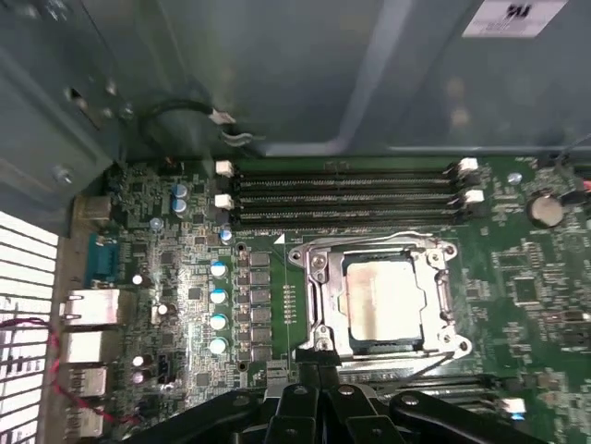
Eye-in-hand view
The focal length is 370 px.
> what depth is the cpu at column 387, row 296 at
The depth is 20.8 cm.
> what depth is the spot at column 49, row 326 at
The depth is 16.5 cm.
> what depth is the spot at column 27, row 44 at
The depth is 11.1 cm.
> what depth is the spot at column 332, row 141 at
The depth is 22.6 cm.
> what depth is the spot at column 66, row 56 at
The depth is 13.1 cm.
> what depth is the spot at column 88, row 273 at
The depth is 19.7 cm.
